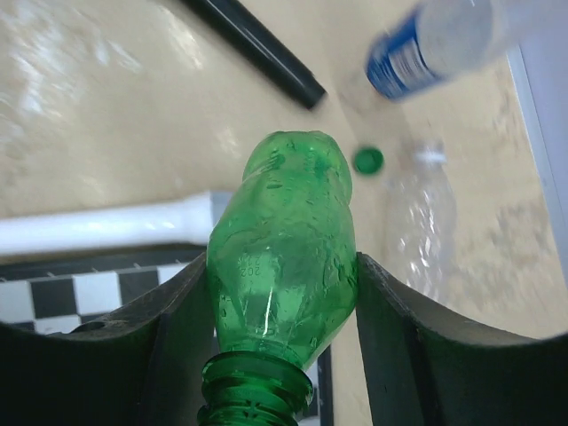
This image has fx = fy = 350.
1. In the image, is the green cap @ [367, 160] down or up with respect to the green bottle?
A. up
B. down
A. up
2. Hey, can you tell me whether the green bottle is closer to the camera or farther from it than the green cap @ [367, 160]?
A. farther
B. closer
B. closer
3. If the gripper fingers can only open to 1.4 centimeters, is the green cap @ [367, 160] narrow enough to fit between them?
A. No
B. Yes
A. No
